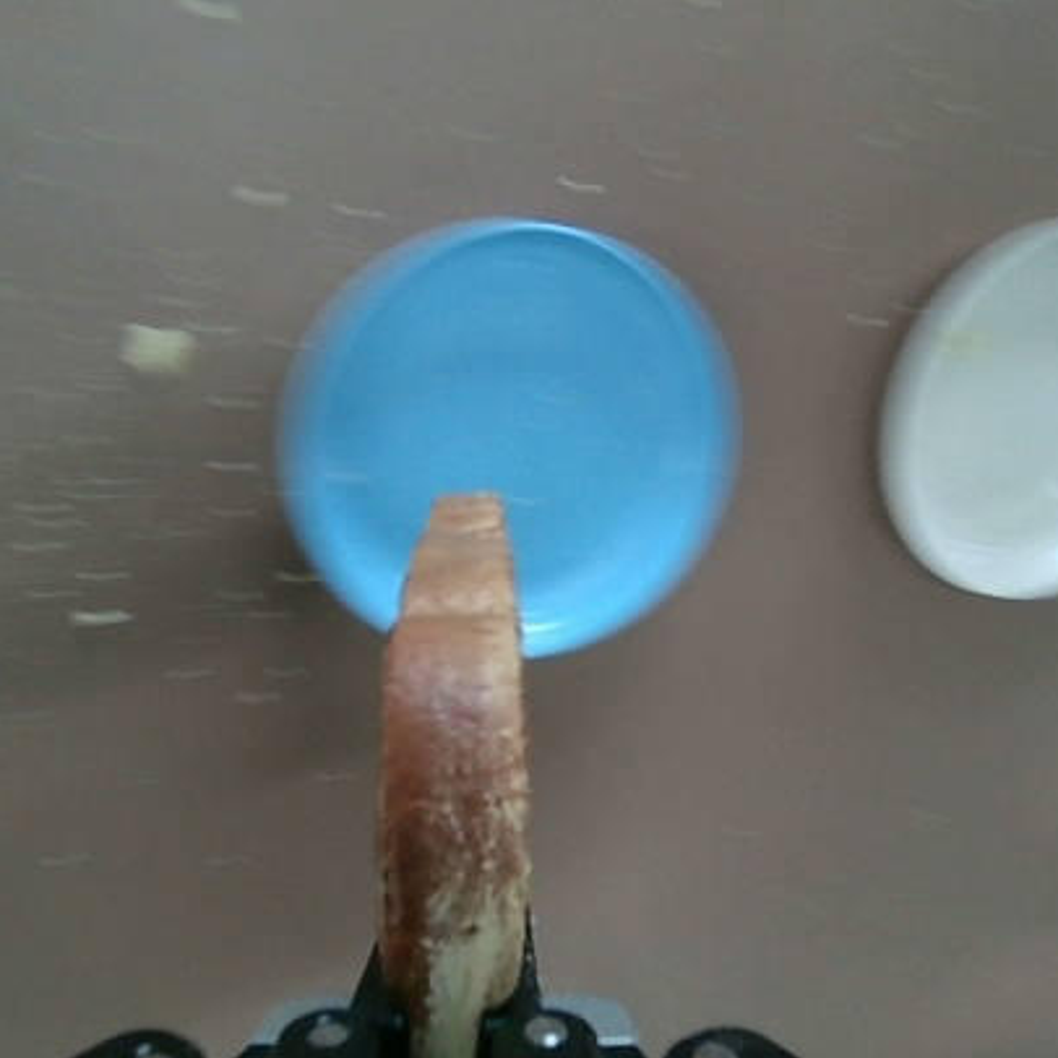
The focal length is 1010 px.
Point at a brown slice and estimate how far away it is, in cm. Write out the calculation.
Location: (452, 704)
Edge pixels: (379, 839), (522, 839)
Size in pixels = 522 − 379 = 143 px
True size ≈ 1.8 cm
Distance from the camera = focal length × true size / size in pixels = 1010 × 1.8 / 143 = 12.7 cm
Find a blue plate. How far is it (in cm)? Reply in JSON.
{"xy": [527, 363], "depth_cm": 45.4}
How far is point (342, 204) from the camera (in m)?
0.417
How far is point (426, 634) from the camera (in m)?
0.137
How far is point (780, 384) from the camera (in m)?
0.500
